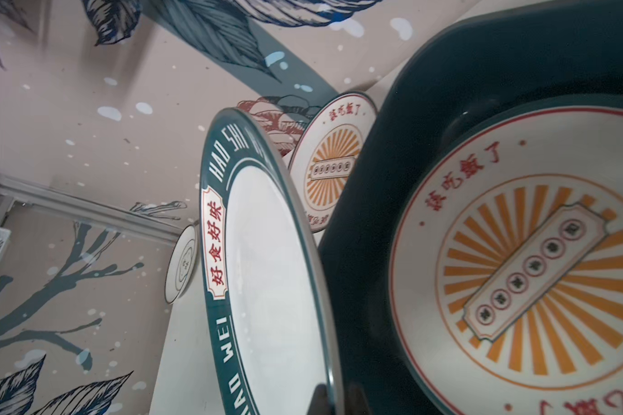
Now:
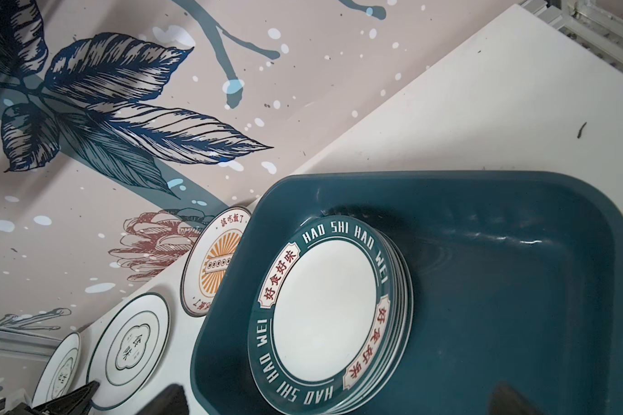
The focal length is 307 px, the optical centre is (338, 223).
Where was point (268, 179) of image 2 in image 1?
[399, 49]
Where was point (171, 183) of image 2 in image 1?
[270, 59]
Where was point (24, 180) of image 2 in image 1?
[116, 56]
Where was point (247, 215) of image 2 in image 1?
[367, 104]
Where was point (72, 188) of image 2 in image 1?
[164, 66]
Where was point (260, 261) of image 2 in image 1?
[397, 172]
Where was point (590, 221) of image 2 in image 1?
out of view
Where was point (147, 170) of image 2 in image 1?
[240, 39]
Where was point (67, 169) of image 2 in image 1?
[154, 39]
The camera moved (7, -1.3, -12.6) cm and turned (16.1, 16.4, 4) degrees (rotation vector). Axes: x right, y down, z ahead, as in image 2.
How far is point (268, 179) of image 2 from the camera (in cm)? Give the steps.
Same point in image 1: (399, 49)
Lens distortion: small, but non-square pixels can throw off triangulation
Depth by eye ≈ 53.6 cm
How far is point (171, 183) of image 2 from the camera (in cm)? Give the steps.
Same point in image 1: (270, 59)
Lens distortion: small, but non-square pixels can throw off triangulation
Depth by eye ≈ 51.3 cm
